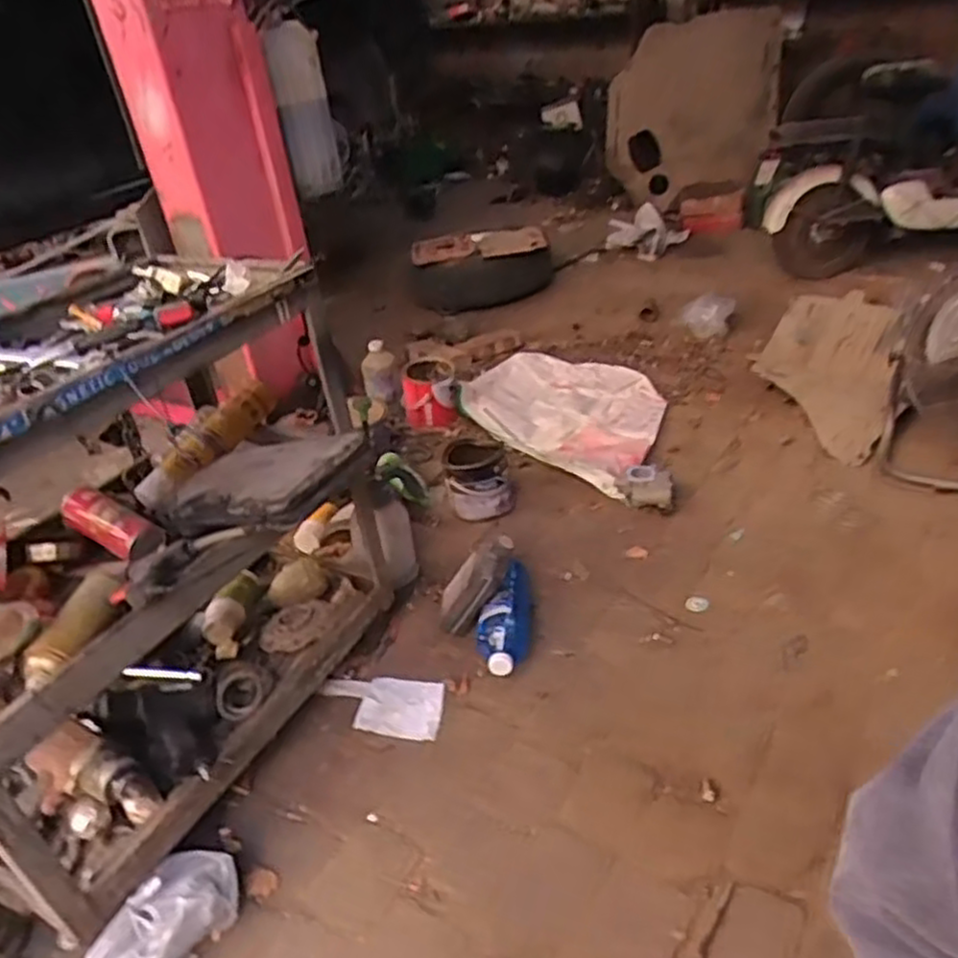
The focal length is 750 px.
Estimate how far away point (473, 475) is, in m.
1.668
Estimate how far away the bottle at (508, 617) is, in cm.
140.9
